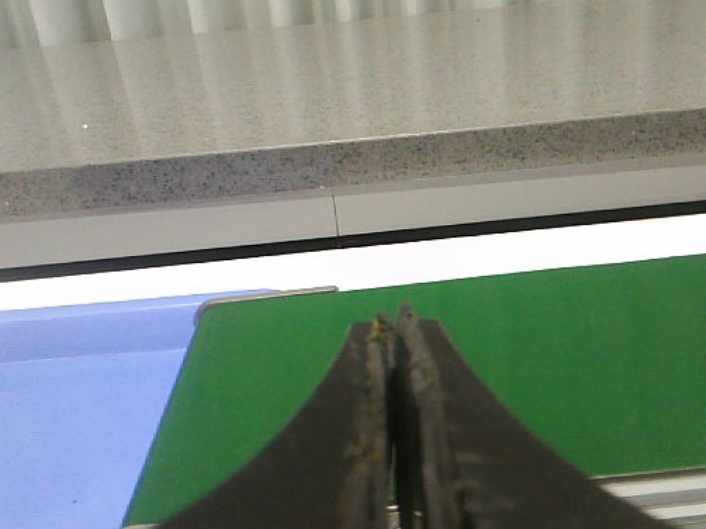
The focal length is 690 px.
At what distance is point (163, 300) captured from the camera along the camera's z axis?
0.478 meters

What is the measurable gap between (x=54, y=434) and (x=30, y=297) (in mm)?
190

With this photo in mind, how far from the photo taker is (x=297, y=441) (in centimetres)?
8.2

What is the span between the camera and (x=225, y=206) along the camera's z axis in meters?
0.574

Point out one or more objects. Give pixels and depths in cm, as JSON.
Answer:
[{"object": "blue tray", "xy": [52, 422], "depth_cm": 42.5}]

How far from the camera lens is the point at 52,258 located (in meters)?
0.600

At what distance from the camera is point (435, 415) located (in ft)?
0.283

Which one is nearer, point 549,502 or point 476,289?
point 549,502

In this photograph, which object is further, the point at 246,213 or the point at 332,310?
the point at 246,213

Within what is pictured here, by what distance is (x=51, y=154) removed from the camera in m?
0.584

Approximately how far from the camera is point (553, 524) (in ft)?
0.213

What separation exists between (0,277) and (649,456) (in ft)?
1.771

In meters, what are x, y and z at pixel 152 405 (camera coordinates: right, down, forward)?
(-0.118, 0.083, 0.427)

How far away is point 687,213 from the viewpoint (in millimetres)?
580

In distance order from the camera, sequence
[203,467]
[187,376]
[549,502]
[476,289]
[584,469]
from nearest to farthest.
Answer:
[549,502] → [584,469] → [203,467] → [187,376] → [476,289]

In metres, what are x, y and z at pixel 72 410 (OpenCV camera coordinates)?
(-0.167, 0.086, 0.433)

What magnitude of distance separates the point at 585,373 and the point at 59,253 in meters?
0.458

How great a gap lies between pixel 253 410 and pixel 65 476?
0.138 m
